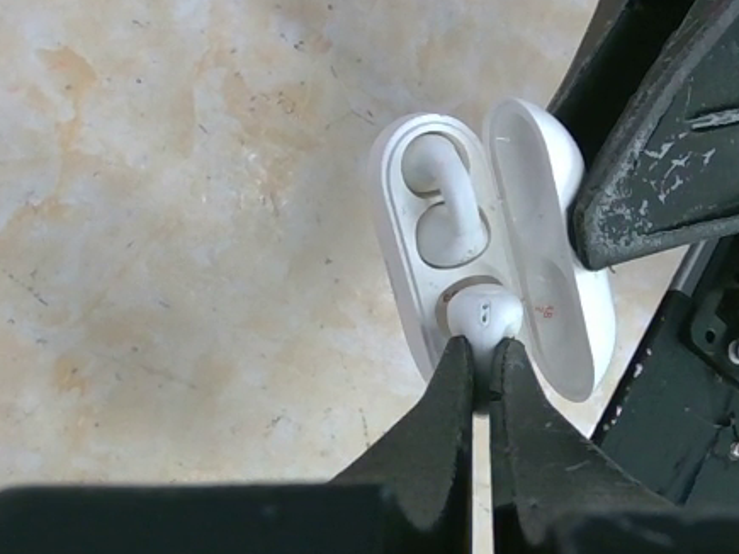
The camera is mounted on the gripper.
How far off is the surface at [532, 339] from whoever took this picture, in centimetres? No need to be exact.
15
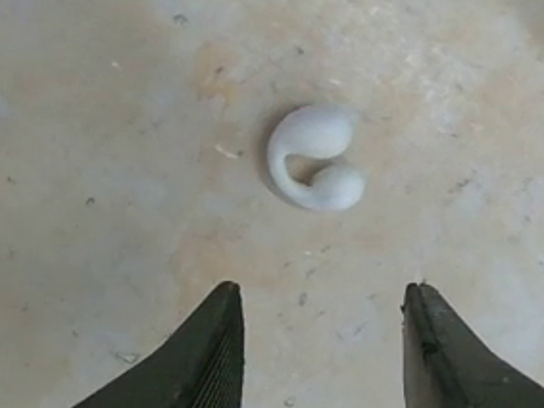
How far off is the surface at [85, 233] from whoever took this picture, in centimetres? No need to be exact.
20
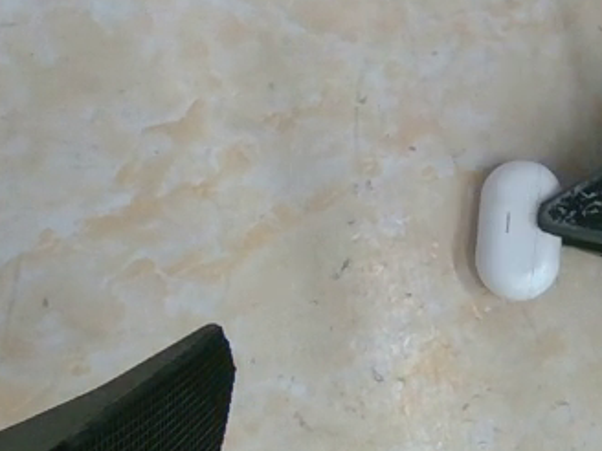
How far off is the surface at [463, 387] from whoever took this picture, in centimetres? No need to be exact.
37
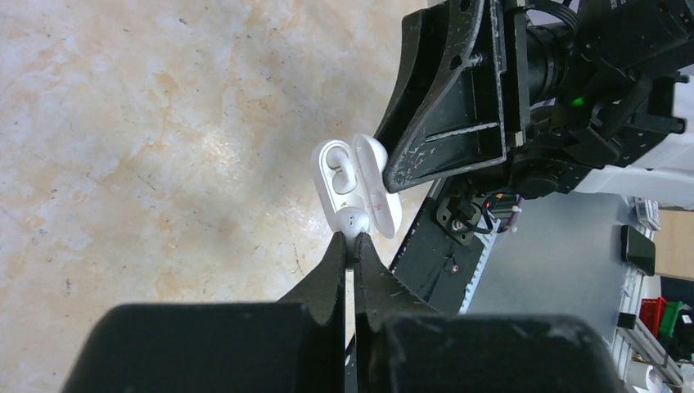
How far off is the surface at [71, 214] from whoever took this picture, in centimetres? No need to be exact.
25
